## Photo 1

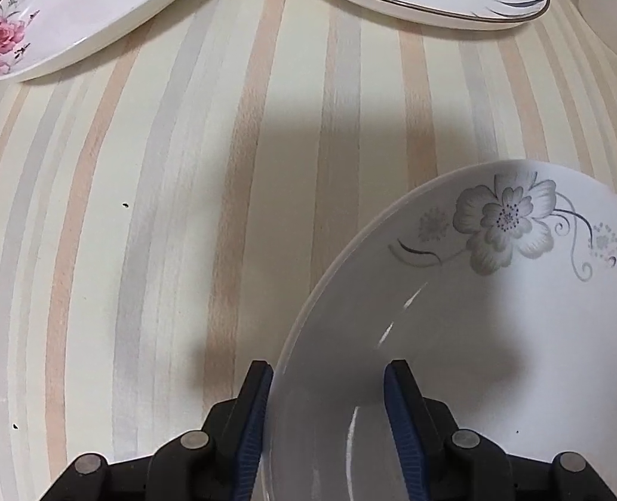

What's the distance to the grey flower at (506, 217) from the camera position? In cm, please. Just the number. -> 13.0
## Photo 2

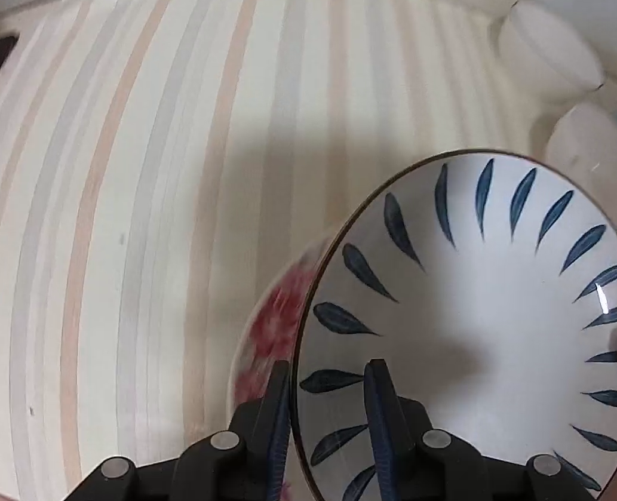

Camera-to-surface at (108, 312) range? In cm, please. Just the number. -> 19.3
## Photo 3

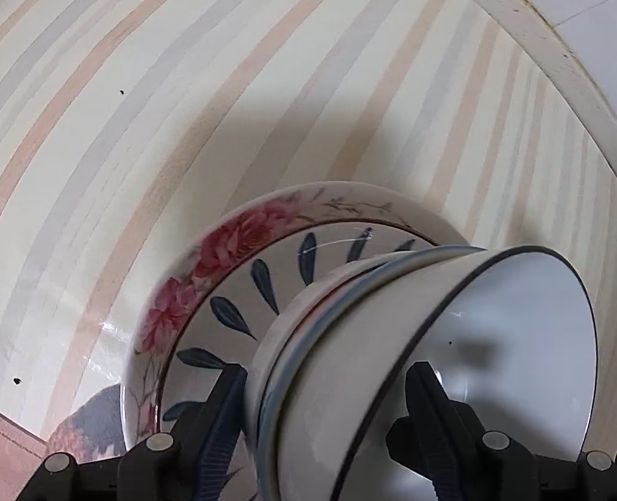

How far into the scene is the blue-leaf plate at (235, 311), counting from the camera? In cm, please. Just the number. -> 14.4
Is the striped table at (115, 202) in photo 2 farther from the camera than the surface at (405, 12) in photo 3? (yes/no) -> no
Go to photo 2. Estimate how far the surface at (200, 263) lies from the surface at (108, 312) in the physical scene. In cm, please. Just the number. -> 6.5
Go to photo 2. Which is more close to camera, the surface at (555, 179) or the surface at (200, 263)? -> surface at (555, 179)
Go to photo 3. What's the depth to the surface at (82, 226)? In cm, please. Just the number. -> 15.8
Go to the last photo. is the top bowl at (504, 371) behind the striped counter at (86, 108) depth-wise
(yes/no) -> no
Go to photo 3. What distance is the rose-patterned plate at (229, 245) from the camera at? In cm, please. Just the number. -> 14.2
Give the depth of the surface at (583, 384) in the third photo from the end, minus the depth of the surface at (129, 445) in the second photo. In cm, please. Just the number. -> -4.9
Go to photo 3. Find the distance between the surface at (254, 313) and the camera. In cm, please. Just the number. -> 14.9
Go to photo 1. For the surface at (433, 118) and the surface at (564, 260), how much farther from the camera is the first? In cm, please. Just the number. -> 3.1
